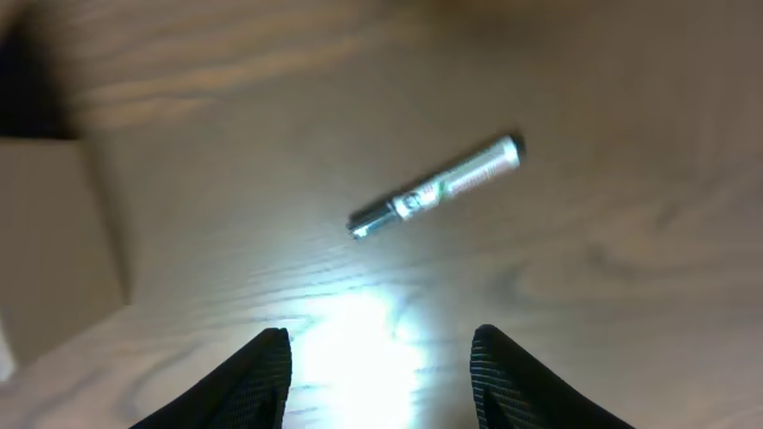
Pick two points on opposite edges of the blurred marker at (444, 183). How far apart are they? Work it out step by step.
True size ≈ 14.0 cm
Opposite edges: (349, 231), (523, 144)
Size in the image = √((523 - 349)² + (231 - 144)²) = 195 px
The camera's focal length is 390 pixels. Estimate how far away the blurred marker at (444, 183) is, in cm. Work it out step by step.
Depth = focal length × true size / size in the image = 390 × 14.0 / 195 = 28.0 cm
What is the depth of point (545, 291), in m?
0.30
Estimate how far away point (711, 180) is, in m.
0.28
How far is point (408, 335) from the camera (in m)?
0.31
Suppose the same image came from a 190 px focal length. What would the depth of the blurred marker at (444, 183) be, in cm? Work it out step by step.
Depth = focal length × true size / size in the image = 190 × 14.0 / 195 = 13.6 cm
